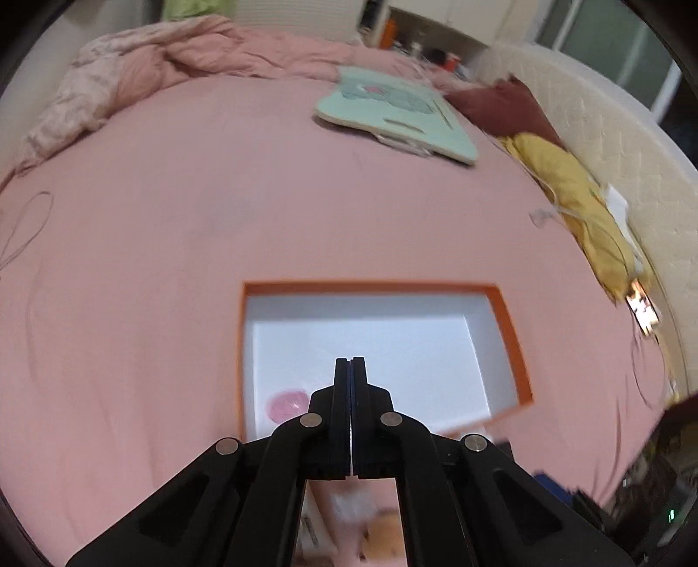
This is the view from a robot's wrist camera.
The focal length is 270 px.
the spot at pixel [537, 307] depth value (centimeters) ... 34.7
the spot at pixel [430, 82] range from camera (centimeters) ... 81.2
the spot at pixel [278, 343] depth (from camera) (centimeters) ... 24.0
